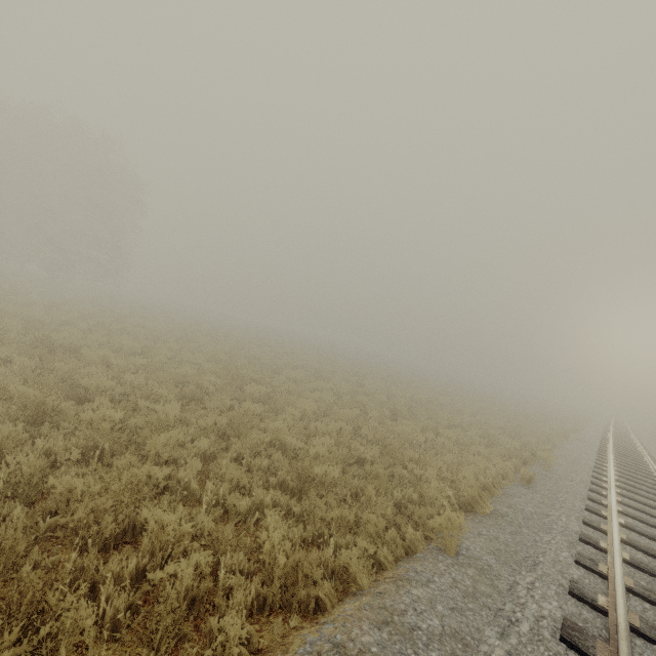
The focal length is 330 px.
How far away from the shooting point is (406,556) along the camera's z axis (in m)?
4.91

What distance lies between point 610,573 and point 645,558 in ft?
6.06

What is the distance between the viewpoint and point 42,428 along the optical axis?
220 inches

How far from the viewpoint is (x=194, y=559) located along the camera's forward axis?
11.5 ft

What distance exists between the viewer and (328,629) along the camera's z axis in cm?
316

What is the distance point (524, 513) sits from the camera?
6773 mm

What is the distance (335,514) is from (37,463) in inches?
161

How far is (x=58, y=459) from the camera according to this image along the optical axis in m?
4.96

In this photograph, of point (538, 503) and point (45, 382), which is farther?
point (538, 503)

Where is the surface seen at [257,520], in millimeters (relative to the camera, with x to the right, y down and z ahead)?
(-1104, 3021, 5156)

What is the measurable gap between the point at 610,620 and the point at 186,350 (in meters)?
15.6

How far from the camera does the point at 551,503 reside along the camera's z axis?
7.73 m

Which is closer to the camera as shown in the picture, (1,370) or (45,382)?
(45,382)

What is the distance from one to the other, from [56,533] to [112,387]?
5159mm

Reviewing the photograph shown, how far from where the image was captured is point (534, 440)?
15070mm

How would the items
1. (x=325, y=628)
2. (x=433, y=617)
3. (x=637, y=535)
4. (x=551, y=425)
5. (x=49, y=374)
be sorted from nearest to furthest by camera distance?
(x=325, y=628) < (x=433, y=617) < (x=637, y=535) < (x=49, y=374) < (x=551, y=425)

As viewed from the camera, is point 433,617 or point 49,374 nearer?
point 433,617

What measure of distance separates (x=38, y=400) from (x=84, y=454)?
148 cm

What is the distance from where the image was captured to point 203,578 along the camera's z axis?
361 centimetres

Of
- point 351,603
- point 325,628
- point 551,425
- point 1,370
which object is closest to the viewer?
point 325,628

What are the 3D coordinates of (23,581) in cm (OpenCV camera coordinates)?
(-264, 220, 284)
